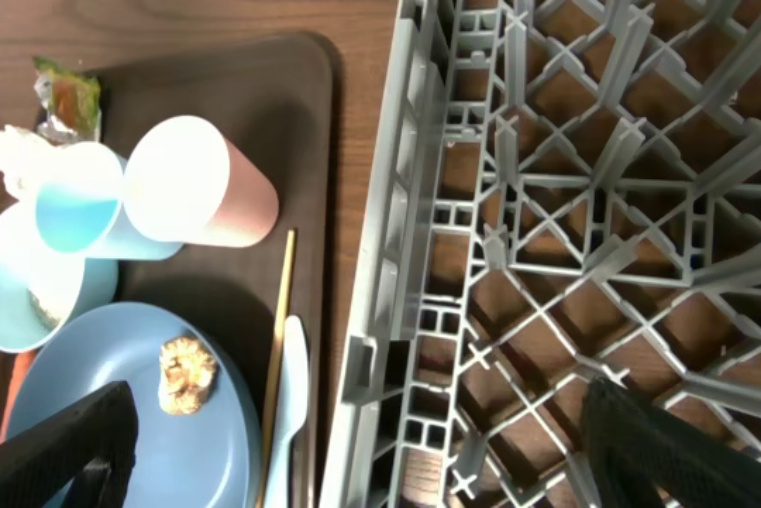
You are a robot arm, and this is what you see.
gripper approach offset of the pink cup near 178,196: 222 millimeters
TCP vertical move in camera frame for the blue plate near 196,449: down
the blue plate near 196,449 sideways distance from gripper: left by 121 millimeters
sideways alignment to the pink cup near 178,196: left by 126 millimeters
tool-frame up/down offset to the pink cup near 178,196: down by 23 millimeters
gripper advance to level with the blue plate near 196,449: 166 millimeters
